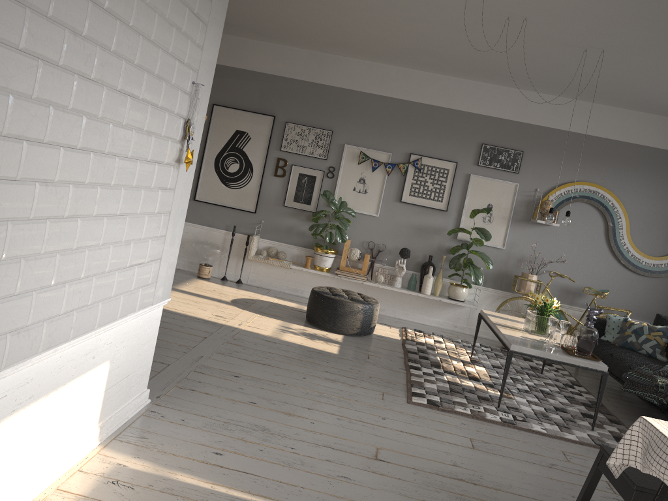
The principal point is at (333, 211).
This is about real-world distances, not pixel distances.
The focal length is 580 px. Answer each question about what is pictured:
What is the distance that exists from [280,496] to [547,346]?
272 cm

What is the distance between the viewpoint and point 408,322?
691cm

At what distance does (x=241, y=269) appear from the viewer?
23.8 feet

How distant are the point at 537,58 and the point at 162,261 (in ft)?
13.8

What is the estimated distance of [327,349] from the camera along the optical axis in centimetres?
499

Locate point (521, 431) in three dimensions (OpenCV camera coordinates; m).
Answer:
(1.29, 1.52, 3.97)

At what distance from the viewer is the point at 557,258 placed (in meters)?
6.88

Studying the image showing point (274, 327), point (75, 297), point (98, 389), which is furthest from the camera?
point (274, 327)

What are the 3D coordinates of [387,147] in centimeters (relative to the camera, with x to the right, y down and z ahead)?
(65, -78, 706)

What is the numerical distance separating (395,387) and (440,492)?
1513 millimetres

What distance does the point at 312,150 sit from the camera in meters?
7.12

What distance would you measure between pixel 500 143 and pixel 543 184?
70 cm

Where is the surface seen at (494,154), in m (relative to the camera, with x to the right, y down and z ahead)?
(1.93, -0.68, 6.91)

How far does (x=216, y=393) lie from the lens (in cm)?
352

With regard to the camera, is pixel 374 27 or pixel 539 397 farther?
pixel 374 27

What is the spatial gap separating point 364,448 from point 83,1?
2.58 metres

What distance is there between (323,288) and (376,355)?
46.1 inches

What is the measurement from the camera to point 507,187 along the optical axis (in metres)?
6.90

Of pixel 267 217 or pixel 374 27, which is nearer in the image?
pixel 374 27

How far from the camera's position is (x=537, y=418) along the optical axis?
4256 millimetres

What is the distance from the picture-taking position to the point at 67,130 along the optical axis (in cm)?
187

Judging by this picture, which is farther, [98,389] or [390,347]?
[390,347]

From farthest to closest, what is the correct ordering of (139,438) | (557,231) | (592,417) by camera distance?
(557,231) > (592,417) > (139,438)
